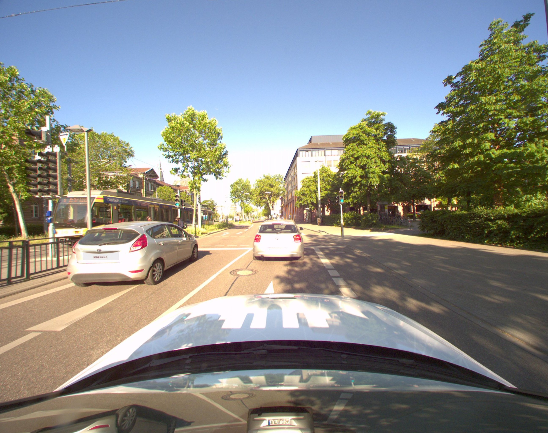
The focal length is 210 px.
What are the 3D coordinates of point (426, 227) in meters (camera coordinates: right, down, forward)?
(9.05, 0.72, 12.50)

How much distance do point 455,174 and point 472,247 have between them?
5251mm

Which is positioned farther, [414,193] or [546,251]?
[414,193]

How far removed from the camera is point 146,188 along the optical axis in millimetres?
67231

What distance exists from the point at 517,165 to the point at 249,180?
58.3 meters

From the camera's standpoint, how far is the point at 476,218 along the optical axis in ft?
30.9

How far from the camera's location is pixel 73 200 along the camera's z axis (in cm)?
1122

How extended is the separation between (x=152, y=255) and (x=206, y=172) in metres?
15.4

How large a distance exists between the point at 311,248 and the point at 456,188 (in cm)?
2102

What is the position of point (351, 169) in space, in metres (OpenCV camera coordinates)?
(7.36, -4.56, 20.50)

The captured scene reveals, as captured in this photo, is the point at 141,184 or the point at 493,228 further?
the point at 141,184

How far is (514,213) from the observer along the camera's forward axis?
26.9 feet

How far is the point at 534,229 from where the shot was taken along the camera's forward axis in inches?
304

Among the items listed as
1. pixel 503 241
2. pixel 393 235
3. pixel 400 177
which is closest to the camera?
pixel 503 241

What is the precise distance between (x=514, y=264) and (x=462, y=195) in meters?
23.3

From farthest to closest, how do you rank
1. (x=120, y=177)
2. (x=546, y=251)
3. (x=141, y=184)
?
(x=141, y=184) → (x=120, y=177) → (x=546, y=251)

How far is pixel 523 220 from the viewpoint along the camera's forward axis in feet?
26.7

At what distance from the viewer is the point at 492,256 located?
6501mm

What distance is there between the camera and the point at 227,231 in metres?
24.7

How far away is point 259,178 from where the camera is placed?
76.8 meters

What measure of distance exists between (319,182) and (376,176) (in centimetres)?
1660

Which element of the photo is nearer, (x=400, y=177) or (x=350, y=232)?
(x=350, y=232)

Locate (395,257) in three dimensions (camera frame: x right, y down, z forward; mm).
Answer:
(4086, 1444, 7150)
